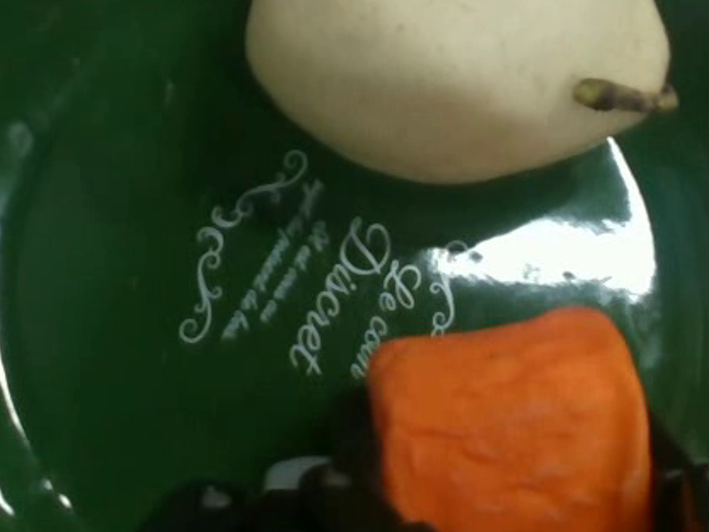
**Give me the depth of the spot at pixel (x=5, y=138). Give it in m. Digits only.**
0.230

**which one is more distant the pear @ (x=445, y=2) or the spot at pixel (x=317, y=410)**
spot at pixel (x=317, y=410)

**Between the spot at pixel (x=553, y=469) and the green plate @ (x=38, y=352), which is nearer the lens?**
spot at pixel (x=553, y=469)

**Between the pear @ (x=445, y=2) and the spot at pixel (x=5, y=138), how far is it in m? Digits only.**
0.104

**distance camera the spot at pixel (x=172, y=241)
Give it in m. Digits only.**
0.235

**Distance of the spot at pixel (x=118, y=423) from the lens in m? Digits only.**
0.224

